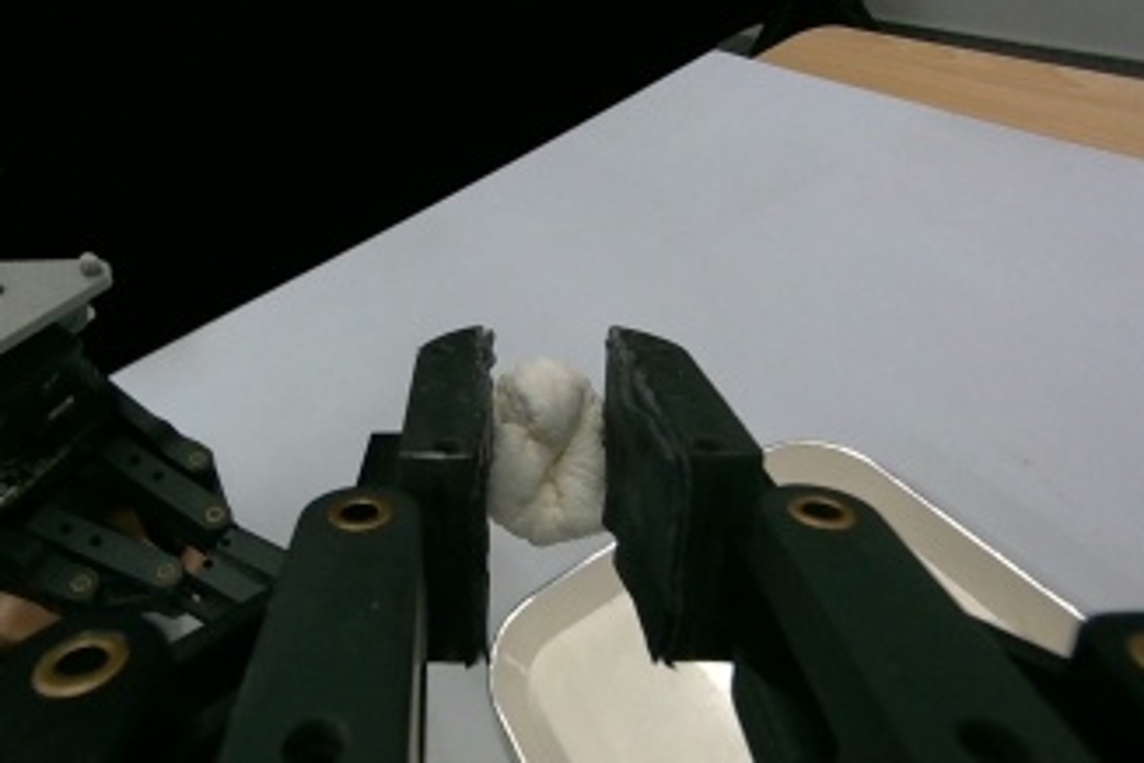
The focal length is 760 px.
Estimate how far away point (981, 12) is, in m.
1.12
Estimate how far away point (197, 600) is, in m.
0.23
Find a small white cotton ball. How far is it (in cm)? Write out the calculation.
Position in the image: (547, 474)
Opposite edges: (547, 358), (547, 544)
Apparent span = 544 - 358 = 186 px
Actual span ~ 2.2 cm
Depth = focal length * actual span / apparent span = 760 * 2.2 / 186 = 9.0 cm
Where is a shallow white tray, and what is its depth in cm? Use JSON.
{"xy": [599, 705], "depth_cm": 23.9}
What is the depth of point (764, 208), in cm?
41.0
